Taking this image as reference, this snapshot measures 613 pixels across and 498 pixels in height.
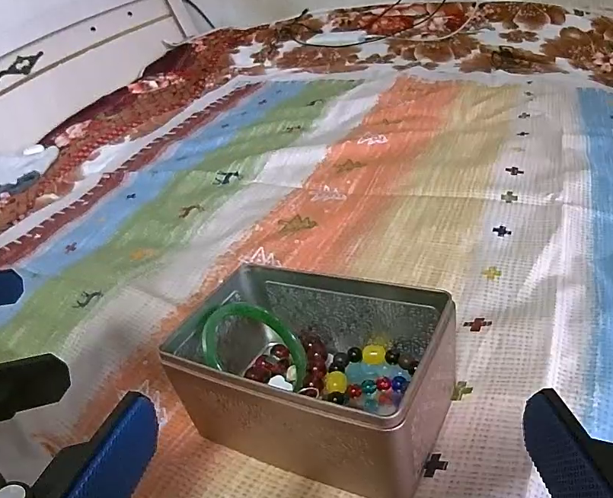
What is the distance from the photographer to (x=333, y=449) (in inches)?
7.98

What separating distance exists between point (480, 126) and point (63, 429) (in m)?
0.58

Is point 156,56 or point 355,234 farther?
point 156,56

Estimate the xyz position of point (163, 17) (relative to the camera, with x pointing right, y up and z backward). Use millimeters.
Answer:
(-463, 732, -1306)

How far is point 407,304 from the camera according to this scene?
257 mm

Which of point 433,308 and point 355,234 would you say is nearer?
point 433,308

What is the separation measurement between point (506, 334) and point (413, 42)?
0.86m

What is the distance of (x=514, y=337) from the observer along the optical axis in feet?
0.94

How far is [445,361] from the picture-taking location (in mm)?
230

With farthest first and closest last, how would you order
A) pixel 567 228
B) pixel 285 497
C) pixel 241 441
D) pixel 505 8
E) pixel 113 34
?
pixel 113 34 → pixel 505 8 → pixel 567 228 → pixel 241 441 → pixel 285 497

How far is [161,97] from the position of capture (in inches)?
39.91

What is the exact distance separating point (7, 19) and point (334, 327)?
46.12 inches

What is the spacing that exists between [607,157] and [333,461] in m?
0.47

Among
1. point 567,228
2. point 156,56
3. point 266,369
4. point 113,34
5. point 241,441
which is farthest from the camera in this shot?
point 156,56

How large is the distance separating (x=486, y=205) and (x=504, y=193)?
28 mm

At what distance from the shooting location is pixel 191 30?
54.40 inches

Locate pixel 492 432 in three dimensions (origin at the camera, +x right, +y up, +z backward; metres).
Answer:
(0.101, -0.101, -0.230)

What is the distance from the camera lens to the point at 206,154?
67.2 centimetres

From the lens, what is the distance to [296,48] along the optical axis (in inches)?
42.85

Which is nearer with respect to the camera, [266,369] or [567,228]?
[266,369]

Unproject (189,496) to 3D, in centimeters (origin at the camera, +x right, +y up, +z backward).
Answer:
(-6.9, -13.8, -23.2)

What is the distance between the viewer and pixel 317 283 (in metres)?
0.28

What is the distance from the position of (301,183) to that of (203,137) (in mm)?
285
